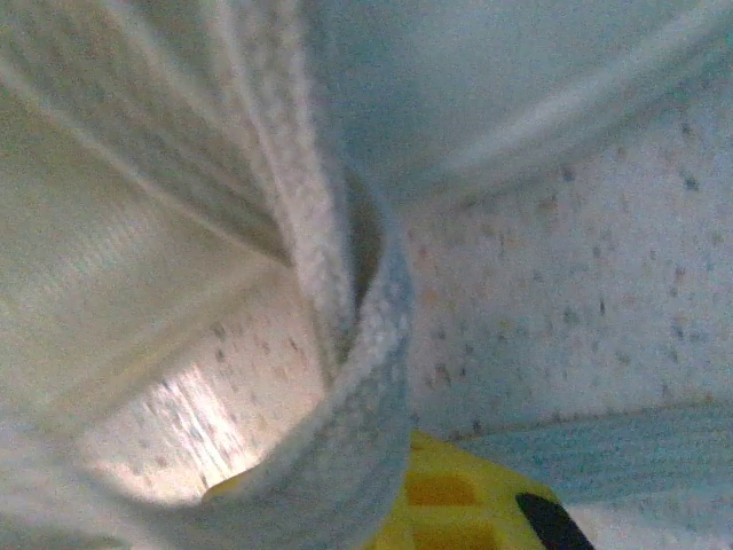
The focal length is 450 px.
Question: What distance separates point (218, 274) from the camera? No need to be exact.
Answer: 4 inches.

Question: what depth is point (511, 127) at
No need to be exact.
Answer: 4 inches.

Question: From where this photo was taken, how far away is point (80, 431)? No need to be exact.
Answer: 4 inches.

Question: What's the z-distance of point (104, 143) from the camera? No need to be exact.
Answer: 4 inches.

